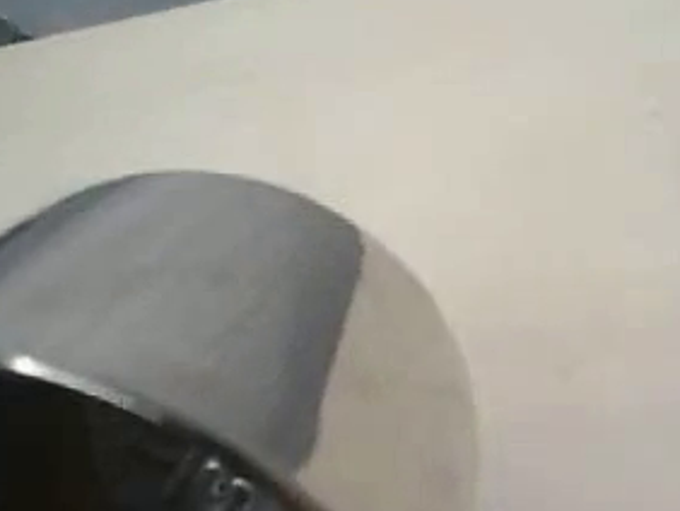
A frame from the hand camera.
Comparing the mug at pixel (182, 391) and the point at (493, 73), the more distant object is the point at (493, 73).
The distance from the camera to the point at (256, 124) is 48.2 cm.
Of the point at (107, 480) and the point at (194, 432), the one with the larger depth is the point at (107, 480).
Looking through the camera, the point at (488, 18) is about 43.1 cm away.
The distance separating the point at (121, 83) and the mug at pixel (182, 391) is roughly 47.9 cm.
